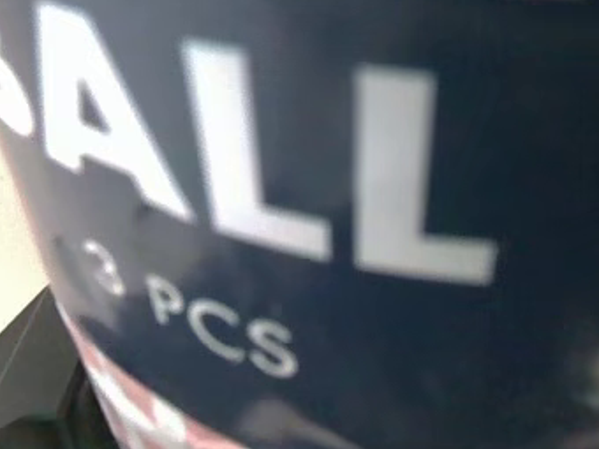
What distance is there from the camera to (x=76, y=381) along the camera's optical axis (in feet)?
0.210

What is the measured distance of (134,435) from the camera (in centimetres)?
6.1

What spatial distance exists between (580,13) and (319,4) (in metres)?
0.014

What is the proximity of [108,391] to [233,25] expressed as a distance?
0.036m

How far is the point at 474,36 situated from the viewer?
0.116 feet

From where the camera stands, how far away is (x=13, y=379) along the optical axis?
0.064 meters

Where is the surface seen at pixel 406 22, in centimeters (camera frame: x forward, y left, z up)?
(3.6, -0.6, 1.1)

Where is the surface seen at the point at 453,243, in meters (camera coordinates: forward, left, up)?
(0.042, -0.009, -0.001)

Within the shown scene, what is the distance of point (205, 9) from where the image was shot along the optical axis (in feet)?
0.126

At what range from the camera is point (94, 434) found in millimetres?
66

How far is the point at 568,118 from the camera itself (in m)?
0.037

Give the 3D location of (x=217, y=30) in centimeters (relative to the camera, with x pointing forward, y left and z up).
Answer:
(3.9, 0.5, 1.1)

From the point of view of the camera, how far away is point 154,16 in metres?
0.040

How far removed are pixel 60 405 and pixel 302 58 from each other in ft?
0.131

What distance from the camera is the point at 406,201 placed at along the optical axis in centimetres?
4.1
